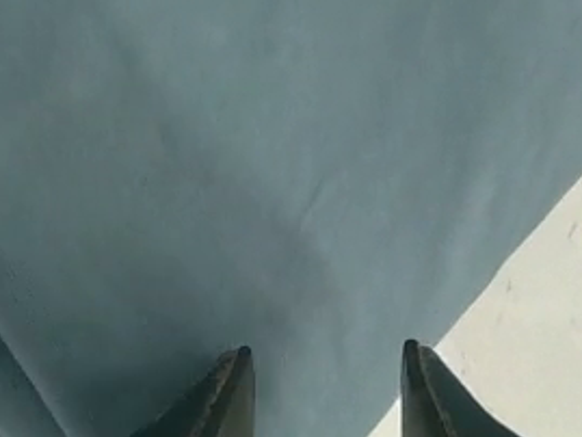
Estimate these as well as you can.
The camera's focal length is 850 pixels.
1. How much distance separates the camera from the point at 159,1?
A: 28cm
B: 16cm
B
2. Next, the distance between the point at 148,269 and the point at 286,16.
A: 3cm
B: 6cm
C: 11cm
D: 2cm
B
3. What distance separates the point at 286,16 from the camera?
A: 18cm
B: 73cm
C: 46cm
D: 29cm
A
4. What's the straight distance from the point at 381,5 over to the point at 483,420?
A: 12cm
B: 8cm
A
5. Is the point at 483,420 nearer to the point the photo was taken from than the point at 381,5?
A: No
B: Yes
B
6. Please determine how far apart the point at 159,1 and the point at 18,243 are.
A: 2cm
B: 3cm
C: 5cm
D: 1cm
C
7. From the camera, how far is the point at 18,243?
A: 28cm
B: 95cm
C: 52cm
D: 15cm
D
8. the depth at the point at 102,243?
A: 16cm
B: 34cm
A
